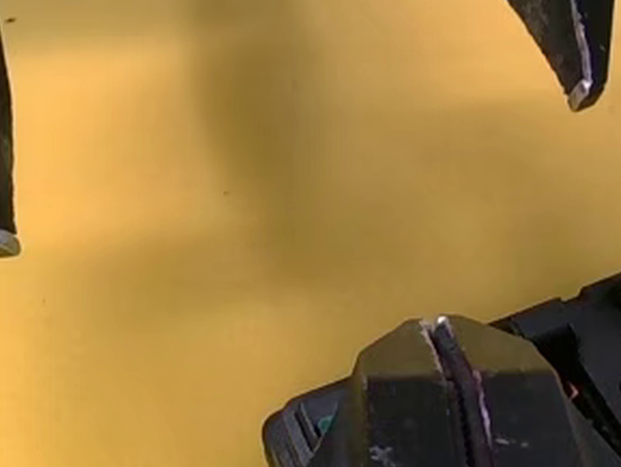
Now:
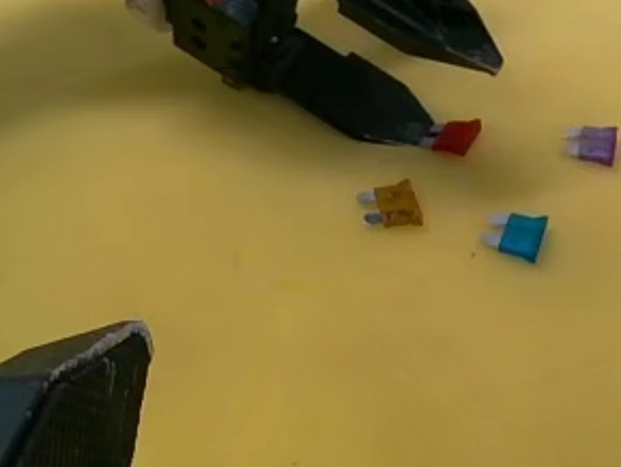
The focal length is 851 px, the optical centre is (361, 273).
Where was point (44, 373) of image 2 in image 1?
on the gripper
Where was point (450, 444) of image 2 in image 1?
[474, 80]
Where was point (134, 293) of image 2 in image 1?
out of view
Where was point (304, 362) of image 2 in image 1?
out of view
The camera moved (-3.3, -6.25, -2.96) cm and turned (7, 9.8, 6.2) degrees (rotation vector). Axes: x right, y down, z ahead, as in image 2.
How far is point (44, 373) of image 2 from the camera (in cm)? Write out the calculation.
Match in image 1: it moves with the camera, so can't triangulate
Depth ≈ 7.6 cm
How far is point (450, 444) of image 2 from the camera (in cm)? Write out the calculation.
Match in image 1: (474, 80)
Lens distortion: small
Without the rotation = (474, 80) rotated by (-7, -9.8, -6.2) degrees = (312, 185)
Parallax in y = 185 − 444 = -259 px
Pixels from centre = 185 − 273 = -88 px
Depth = (focal length × move down − pixels from centre × move ahead) ÷ parallax = (851 × (-6.25) − (-88) × (-2.96)) ÷ (-259) = (-5318.75 − 260.48) ÷ (-259) = -5579.23 ÷ (-259) = 21.5 cm
